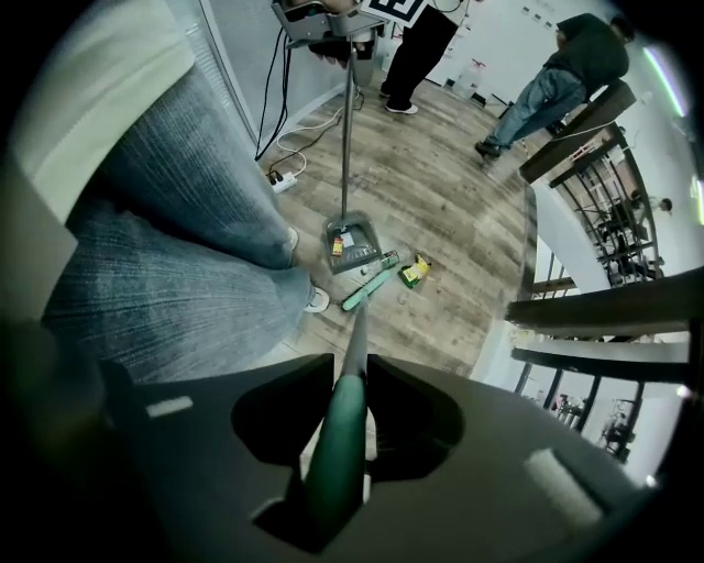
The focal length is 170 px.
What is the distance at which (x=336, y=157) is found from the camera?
2.944 ft

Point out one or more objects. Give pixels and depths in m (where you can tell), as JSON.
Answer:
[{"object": "green broom handle", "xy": [337, 463]}, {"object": "upright dustpan handle", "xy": [345, 144], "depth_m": 0.339}]

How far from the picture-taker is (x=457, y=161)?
3.147ft

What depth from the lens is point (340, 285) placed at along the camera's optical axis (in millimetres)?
767

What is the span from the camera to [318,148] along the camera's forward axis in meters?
0.906

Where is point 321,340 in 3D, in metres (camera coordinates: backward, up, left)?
(-0.719, -0.293, 0.139)

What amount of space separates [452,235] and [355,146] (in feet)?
2.699

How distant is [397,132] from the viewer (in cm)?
97.4

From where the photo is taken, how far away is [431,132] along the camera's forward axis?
1.004m

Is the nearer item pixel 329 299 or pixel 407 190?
pixel 329 299

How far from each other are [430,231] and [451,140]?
95.3 cm

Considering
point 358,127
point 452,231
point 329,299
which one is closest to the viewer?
point 329,299

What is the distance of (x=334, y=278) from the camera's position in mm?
771

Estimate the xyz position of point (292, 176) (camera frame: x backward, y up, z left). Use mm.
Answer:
(-823, 557, 339)

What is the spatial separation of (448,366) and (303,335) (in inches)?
29.16

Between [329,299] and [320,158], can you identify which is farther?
[320,158]

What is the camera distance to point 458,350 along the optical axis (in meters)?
0.738

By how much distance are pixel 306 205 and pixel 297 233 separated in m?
0.179
